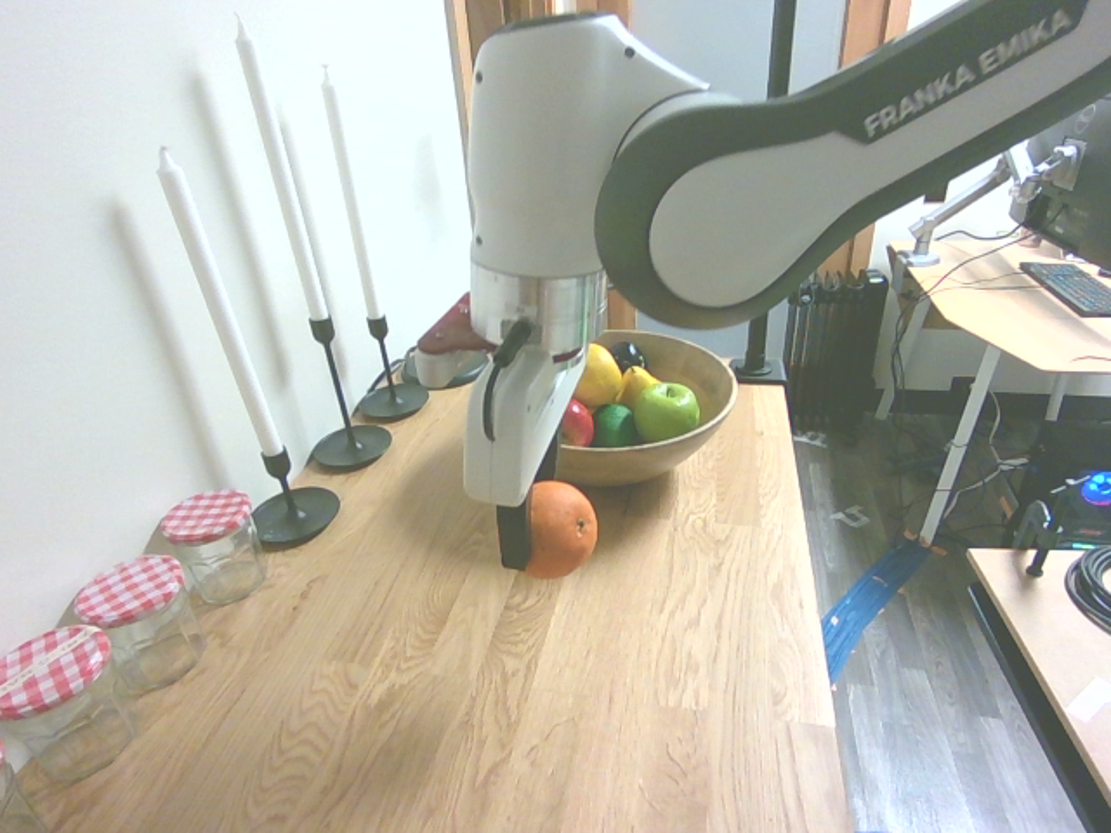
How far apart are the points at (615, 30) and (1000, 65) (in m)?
0.176
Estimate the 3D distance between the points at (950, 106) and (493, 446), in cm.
26.5
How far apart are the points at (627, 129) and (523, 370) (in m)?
0.144
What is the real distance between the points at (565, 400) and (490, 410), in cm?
13.1
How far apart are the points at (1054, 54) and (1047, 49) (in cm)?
0.4
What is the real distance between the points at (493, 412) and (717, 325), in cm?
12.7
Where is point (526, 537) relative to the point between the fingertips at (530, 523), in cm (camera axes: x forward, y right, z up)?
-4.8, -0.1, -0.3
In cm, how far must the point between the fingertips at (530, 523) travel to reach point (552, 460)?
5.2
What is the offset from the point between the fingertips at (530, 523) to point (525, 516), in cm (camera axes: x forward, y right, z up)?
-6.2, -0.1, 1.5
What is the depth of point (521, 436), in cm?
38.5
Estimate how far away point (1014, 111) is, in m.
0.278
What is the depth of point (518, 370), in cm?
39.4
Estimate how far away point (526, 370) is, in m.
0.395
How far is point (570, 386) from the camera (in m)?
0.508
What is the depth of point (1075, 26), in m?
0.264
